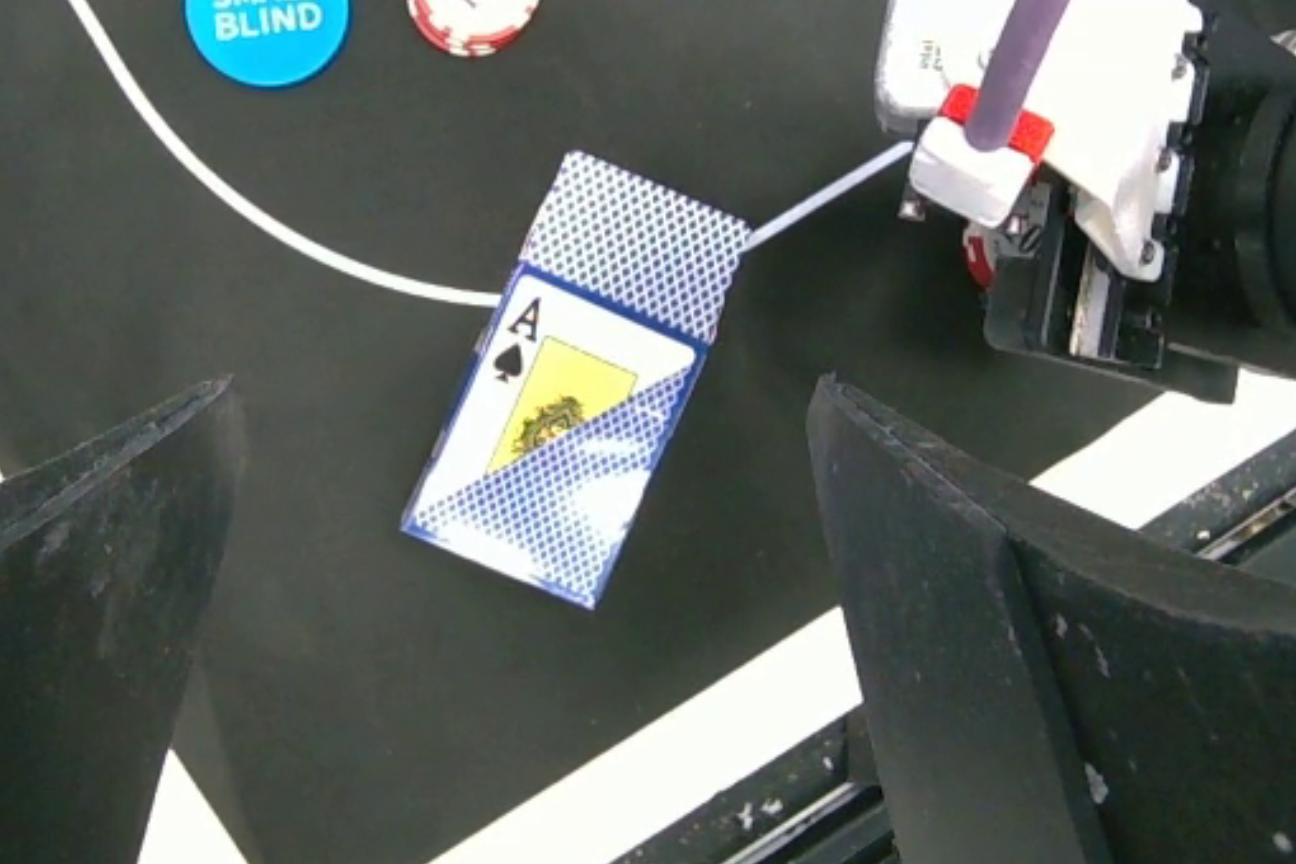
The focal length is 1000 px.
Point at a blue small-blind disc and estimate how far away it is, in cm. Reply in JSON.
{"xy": [265, 1], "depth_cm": 31.6}
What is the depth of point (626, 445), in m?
0.309
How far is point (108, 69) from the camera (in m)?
0.314
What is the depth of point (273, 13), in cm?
31.6
